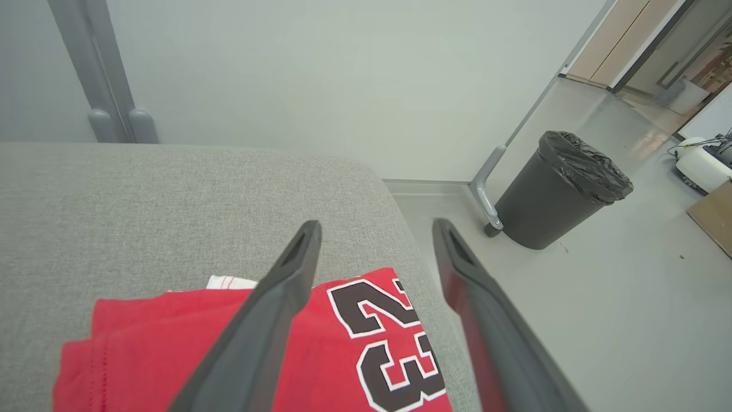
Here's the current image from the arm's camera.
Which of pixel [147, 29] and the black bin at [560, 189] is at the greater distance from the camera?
The black bin at [560, 189].

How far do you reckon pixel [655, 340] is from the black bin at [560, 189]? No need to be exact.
Around 0.67 metres.

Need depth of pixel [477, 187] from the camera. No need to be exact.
Around 1.02 metres.

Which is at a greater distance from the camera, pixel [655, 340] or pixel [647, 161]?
Pixel [647, 161].

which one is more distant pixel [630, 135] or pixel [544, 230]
Pixel [630, 135].

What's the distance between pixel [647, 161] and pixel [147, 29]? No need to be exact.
Around 3.00 metres.

